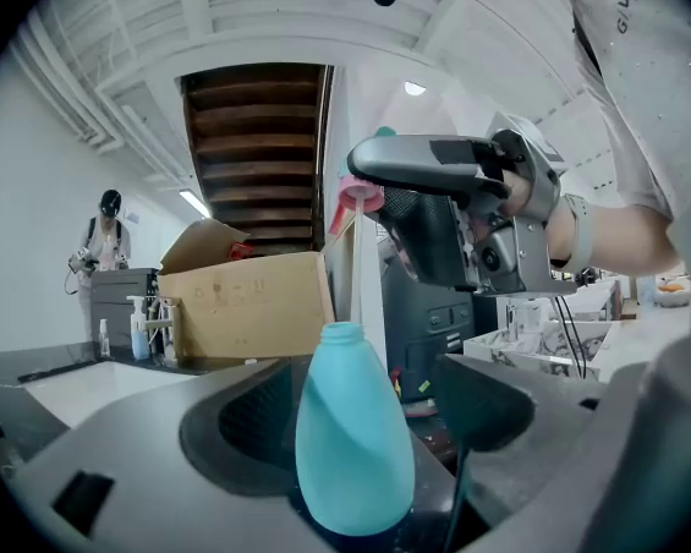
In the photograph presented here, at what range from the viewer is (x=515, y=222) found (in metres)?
0.089

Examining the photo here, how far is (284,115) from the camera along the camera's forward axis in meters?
1.262

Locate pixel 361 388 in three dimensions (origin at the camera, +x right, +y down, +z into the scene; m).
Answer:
(0.007, 0.056, 0.084)

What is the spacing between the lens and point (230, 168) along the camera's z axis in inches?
60.94

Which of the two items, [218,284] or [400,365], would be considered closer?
[218,284]

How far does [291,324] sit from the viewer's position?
0.480 meters

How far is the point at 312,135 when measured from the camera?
149.8cm

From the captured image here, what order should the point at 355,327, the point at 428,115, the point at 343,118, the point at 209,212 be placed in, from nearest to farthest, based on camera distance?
the point at 355,327 < the point at 343,118 < the point at 428,115 < the point at 209,212

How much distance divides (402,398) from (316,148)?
204.9 cm

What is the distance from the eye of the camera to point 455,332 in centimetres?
88.2

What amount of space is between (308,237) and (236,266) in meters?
1.936

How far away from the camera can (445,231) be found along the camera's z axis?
14.2 centimetres

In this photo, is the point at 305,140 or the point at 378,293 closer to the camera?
the point at 378,293

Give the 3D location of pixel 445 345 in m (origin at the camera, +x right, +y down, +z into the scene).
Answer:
(0.521, 0.370, 0.858)

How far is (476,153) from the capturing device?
0.294ft

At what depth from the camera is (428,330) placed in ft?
2.812

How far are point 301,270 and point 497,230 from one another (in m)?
0.434

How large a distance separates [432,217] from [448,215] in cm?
1.5

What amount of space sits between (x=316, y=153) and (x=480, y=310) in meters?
1.899

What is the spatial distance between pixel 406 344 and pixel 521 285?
0.891 m

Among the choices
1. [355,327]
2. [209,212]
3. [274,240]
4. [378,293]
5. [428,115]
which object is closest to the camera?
[355,327]

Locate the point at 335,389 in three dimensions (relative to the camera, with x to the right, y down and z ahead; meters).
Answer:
(-0.006, 0.056, 0.084)

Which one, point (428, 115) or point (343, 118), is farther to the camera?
point (428, 115)
